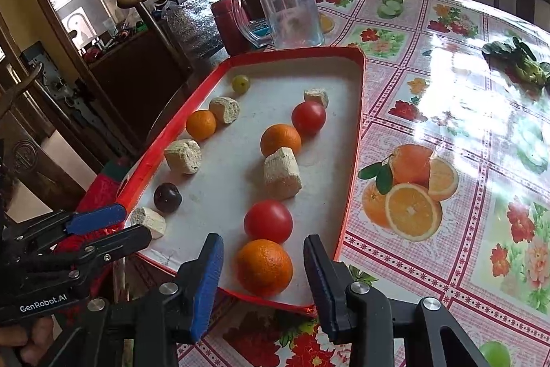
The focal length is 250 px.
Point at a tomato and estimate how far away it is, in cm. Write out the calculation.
Pixel: (267, 219)
Opposite edges: (244, 216), (292, 224)
Size in pixels = √((292 − 244)² + (224 − 216)²) = 49 px
Real size ≈ 3.2 cm
Depth = focal length × real size / size in pixels = 250 × 3.2 / 49 = 16.3 cm
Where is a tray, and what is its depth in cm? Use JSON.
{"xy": [229, 181], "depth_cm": 22.8}
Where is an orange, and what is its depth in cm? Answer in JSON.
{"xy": [265, 268], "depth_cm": 13.2}
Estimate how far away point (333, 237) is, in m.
0.164
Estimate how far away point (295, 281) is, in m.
0.153
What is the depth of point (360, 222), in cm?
16.7
